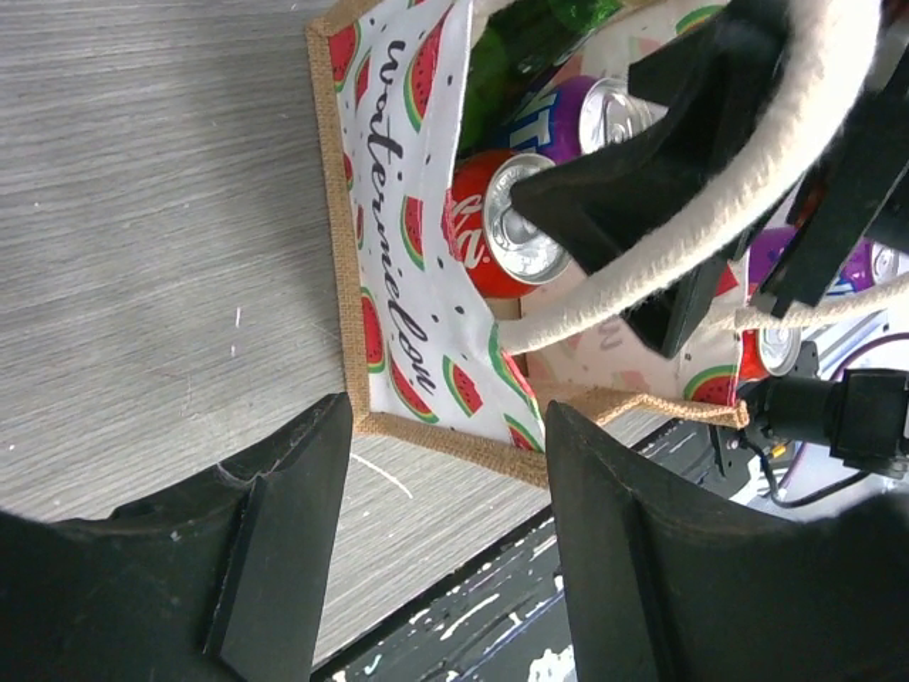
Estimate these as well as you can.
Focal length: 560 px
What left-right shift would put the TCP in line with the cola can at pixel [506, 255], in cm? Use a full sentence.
To be in line with the cola can at pixel [506, 255], the fingertips should slide 2 cm to the right.

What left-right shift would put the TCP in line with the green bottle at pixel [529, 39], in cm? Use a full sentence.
To be in line with the green bottle at pixel [529, 39], the fingertips should slide 3 cm to the right.

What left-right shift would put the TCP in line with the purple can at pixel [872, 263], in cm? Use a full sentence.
To be in line with the purple can at pixel [872, 263], the fingertips should slide 33 cm to the right.

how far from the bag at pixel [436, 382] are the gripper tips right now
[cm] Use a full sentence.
The bag at pixel [436, 382] lies roughly 9 cm from the fingertips.

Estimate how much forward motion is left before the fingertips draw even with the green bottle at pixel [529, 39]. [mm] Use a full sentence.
The remaining forward travel before the fingers are even with the green bottle at pixel [529, 39] is 134 mm.

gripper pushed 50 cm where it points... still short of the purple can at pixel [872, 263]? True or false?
false

